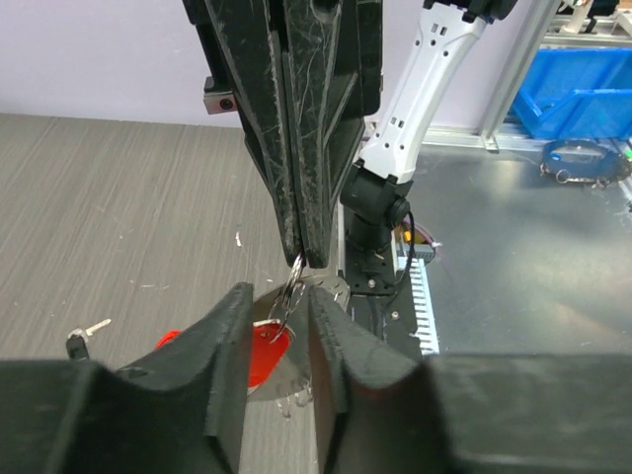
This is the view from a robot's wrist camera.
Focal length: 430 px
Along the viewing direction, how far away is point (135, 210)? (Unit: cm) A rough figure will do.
Around 67 cm.
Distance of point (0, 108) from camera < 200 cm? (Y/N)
Y.
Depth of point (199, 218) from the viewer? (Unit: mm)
Around 667 mm.
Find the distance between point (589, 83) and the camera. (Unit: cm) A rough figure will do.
Around 94 cm.
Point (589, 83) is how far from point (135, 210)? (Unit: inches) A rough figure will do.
Around 37 in.
